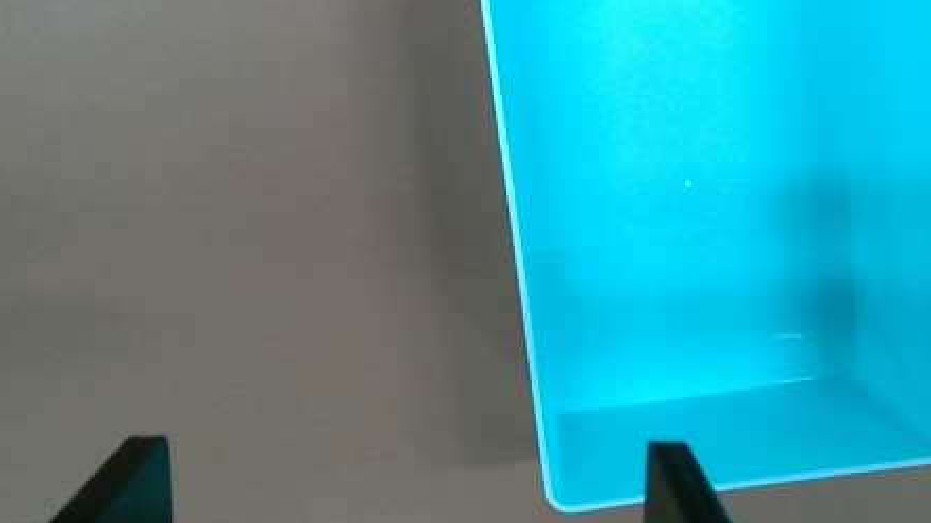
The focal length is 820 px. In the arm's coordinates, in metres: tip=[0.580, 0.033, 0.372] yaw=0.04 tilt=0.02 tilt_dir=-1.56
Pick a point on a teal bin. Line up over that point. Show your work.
Teal bin: pixel (723, 89)
Going straight down, the gripper lands at: (447, 178)
Gap right in the picture: about 0.176 m
Gap up in the picture: about 0.056 m
Picture right, in the arm's axes = (cos(yaw), sin(yaw)) = (cos(0.04), sin(0.04)) = (0.999, 0.040)
Picture up, in the arm's axes = (-sin(yaw), cos(yaw)) = (-0.040, 0.999)
Move = gap right * picture right + gap up * picture up = 0.176 * (0.999, 0.040) + 0.056 * (-0.040, 0.999) = (0.174, 0.063) m
Target = tip + move = (0.580, 0.033) + (0.174, 0.063) = (0.754, 0.096) m
Length of the move = sqrt(0.174^2 + 0.063^2) = 0.185 m
Lined up before moving (within 0.02 m)? 0.185 >= 0.02, so no
